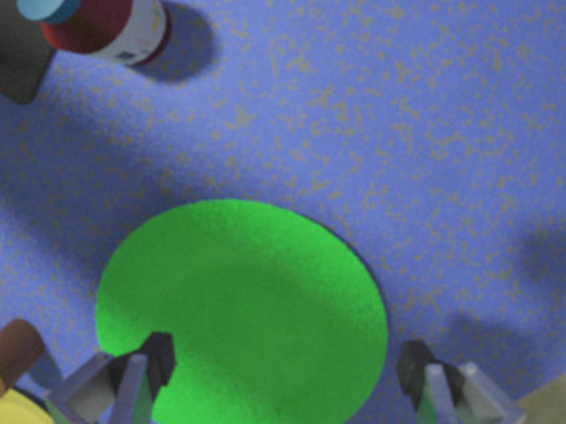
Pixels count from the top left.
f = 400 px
Q1. Is it more than 17 cm from the camera to the plate at (247,319)?
a. Yes
b. No
A1. a

Q2. Tell me which of the bottle at (94,11) and the point at (214,323) is more distant from the lens.
a. the point at (214,323)
b. the bottle at (94,11)
A2. a

Q3. Between the bottle at (94,11) and the plate at (247,319), how far is it?
a. 42.0 cm
b. 22.6 cm
A3. b

Q4. What distance is the point at (182,406) from the camera at?
a. 5.7 cm
b. 30.3 cm
c. 10.0 cm
d. 17.4 cm
A4. b

Q5. Kindly provide the distance between the cylinder at (4,358) and the point at (430,302).
a. 64.9 cm
b. 34.3 cm
A5. b

Q6. Give the depth of the cylinder at (4,358) relative to the camera.
a. 13.4 cm
b. 48.0 cm
c. 25.4 cm
d. 90.7 cm
A6. c

Q7. If you stretched a string from the point at (236,130) straight to the point at (182,406), how long would it be?
a. 22.9 cm
b. 104.8 cm
c. 10.7 cm
d. 49.0 cm
A7. a

Q8. What depth would a depth sensor at the camera report for the point at (430,302)?
a. 14.2 cm
b. 10.0 cm
c. 28.2 cm
d. 20.0 cm
A8. c

